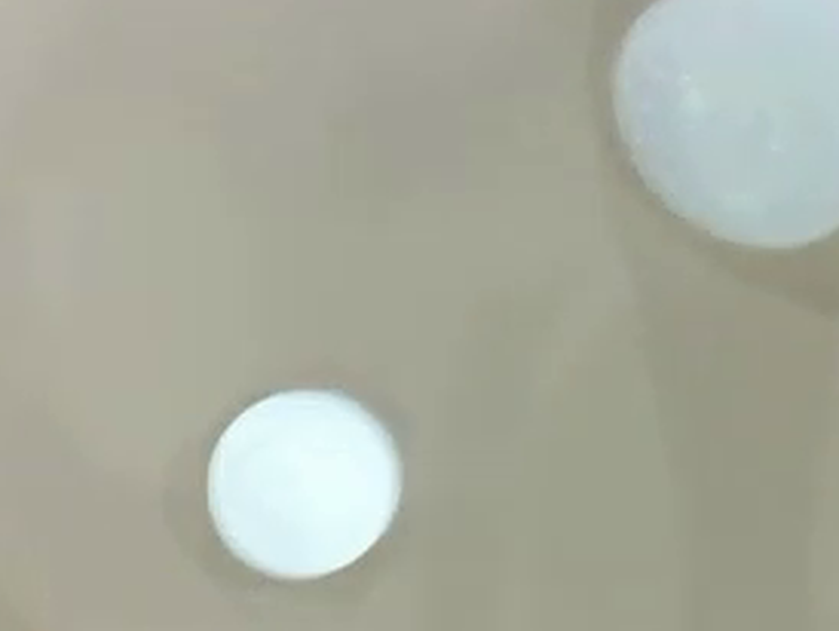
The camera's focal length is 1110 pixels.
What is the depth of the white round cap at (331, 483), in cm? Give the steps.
True size ≈ 5.5 cm
Endpoints: (209, 483), (399, 483)
Size in pixels = 399 - 209 = 190 px
Depth = focal length * true size / size in pixels = 1110 * 5.5 / 190 = 32.1 cm
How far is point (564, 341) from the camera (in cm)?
35.4
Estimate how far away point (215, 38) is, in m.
0.35
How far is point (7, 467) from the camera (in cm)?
30.5
